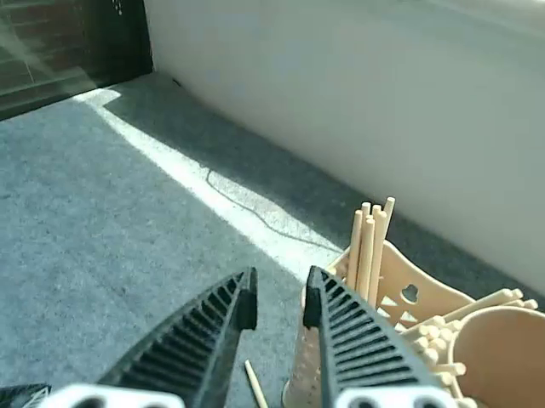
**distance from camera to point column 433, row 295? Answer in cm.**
24 cm

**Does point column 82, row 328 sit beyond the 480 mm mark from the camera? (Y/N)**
N

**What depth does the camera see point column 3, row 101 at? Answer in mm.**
553 mm

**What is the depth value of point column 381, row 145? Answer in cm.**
45 cm

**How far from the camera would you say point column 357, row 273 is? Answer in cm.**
23 cm

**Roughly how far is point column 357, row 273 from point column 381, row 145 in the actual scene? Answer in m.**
0.26 m

